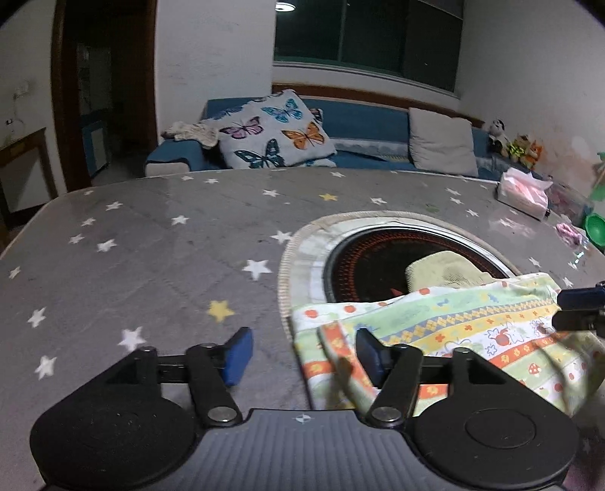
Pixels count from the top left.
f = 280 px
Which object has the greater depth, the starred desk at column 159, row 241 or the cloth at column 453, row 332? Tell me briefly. Probably the starred desk.
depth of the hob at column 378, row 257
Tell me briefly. Somewhere near 29.6 cm.
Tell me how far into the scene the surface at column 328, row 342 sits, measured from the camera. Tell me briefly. It's about 18.4 cm away.
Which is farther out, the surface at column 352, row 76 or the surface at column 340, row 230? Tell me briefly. The surface at column 352, row 76 sits farther back.
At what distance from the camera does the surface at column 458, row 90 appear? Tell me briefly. Somewhere near 233.5 cm.
